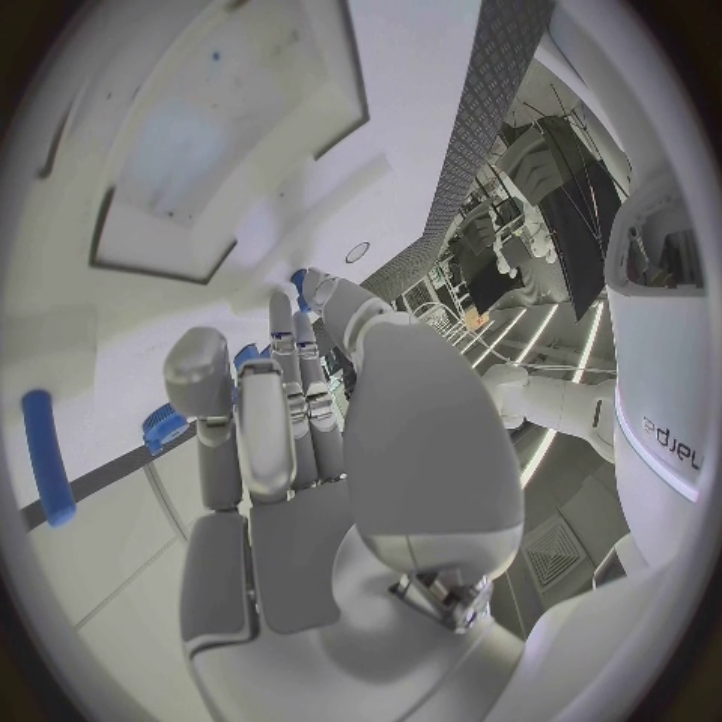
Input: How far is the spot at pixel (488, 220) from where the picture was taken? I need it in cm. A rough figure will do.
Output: 159 centimeters.
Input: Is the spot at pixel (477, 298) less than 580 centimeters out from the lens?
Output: yep
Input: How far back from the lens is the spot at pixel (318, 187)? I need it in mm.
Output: 72 millimeters, roughly.
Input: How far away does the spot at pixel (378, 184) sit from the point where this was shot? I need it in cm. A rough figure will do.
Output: Approximately 9 centimeters.
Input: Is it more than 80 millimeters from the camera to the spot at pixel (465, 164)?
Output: yep
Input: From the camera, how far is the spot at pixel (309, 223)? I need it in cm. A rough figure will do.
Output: Close to 9 centimeters.
